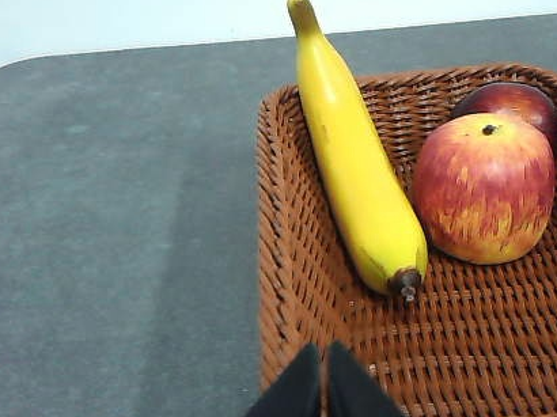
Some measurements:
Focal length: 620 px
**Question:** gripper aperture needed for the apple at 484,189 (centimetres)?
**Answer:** Close to 7.0 cm.

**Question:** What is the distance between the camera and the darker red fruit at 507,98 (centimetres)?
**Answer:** Somewhere near 34.5 cm.

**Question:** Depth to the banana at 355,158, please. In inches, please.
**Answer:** Somewhere near 12.8 in.

